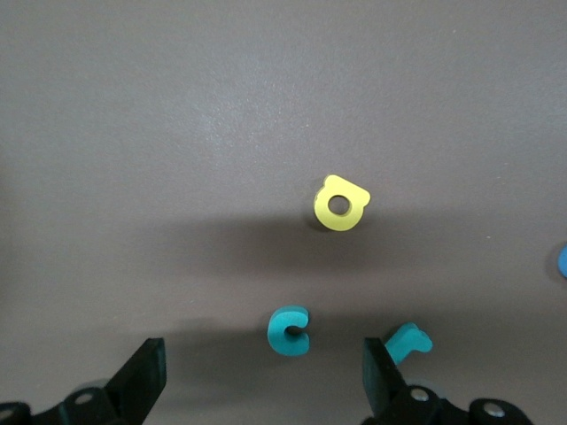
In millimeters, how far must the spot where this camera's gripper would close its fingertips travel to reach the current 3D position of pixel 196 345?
43

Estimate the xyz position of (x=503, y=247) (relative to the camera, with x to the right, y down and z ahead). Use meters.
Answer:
(0.115, 0.016, 0.180)

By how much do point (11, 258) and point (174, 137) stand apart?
106 mm

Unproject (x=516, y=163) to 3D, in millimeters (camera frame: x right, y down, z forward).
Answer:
(118, -27, 175)

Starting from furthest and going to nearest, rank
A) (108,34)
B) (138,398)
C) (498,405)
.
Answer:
(108,34) > (138,398) > (498,405)

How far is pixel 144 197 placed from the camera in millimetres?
175

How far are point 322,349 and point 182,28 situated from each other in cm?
17.9

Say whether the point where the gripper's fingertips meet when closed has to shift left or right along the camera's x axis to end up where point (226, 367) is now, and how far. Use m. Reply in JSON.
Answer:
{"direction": "left", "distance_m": 0.022}

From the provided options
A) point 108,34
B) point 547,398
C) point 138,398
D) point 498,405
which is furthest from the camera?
point 547,398

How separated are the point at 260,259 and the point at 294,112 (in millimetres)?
77

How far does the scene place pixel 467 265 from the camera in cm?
18.1

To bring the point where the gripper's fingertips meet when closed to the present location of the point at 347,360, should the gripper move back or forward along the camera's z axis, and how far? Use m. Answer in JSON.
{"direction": "forward", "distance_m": 0.021}

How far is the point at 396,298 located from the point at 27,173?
0.201 metres

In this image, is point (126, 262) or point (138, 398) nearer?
point (138, 398)

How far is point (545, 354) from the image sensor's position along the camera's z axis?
185mm

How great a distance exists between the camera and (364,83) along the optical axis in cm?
17.0

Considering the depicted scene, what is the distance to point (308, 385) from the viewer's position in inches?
7.34

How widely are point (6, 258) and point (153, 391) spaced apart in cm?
11.1

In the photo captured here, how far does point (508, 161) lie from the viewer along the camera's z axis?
17.5cm

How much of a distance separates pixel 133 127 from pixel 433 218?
0.525ft

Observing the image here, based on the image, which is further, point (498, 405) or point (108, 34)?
point (108, 34)

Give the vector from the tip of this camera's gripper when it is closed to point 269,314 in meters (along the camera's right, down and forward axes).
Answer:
(0.002, -0.010, 0.018)

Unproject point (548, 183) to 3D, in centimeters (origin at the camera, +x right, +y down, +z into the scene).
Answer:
(13.6, -1.7, 17.6)

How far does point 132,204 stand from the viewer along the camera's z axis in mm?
175

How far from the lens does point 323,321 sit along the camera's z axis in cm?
18.3

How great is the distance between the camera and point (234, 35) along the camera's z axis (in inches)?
6.57
